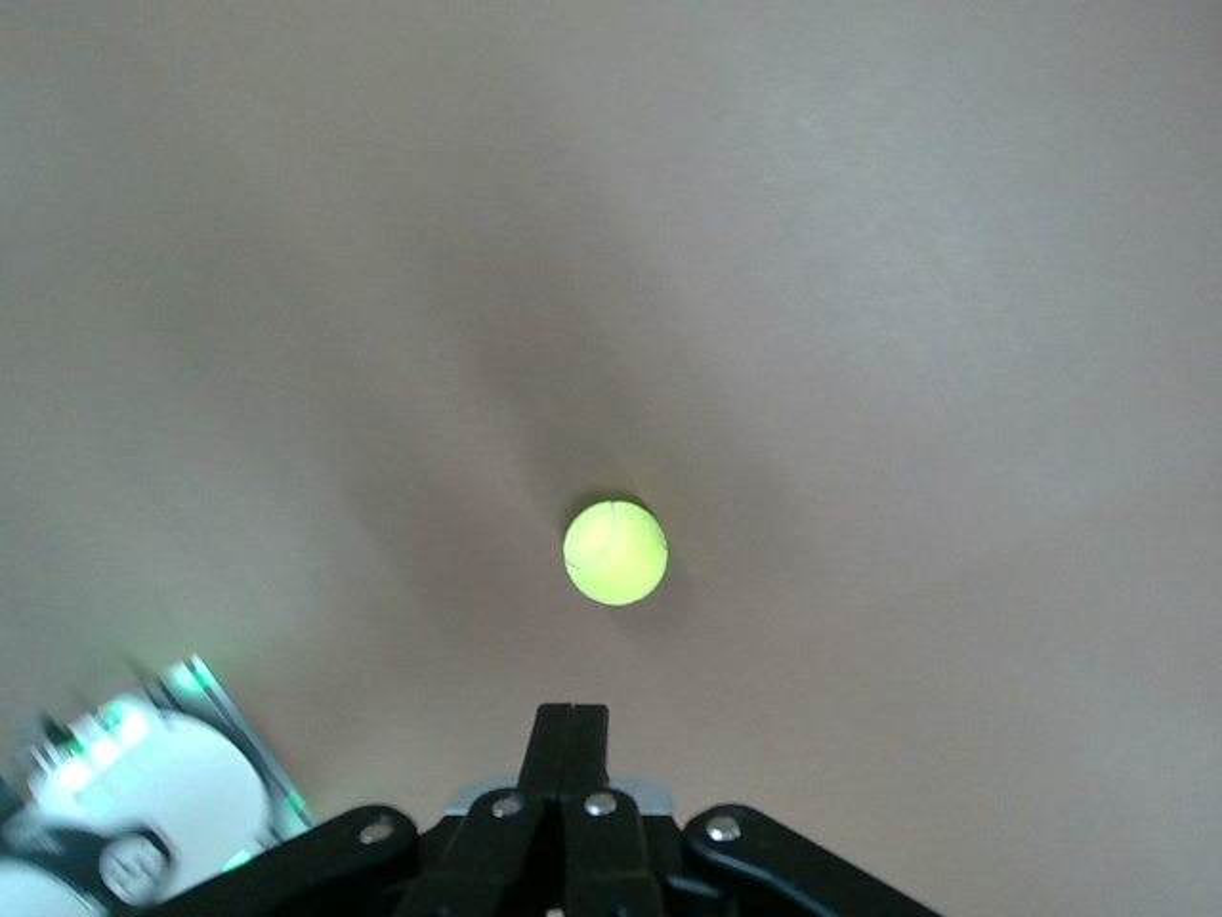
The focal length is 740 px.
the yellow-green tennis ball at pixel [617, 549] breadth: 0.068 meters
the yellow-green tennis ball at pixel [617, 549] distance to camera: 0.470 meters
